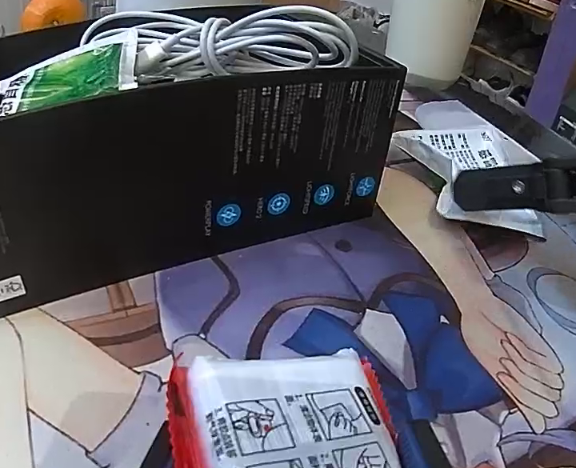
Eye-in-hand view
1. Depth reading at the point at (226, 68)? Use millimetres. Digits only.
210
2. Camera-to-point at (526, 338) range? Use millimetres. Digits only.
177
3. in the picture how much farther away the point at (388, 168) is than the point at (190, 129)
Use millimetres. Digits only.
115
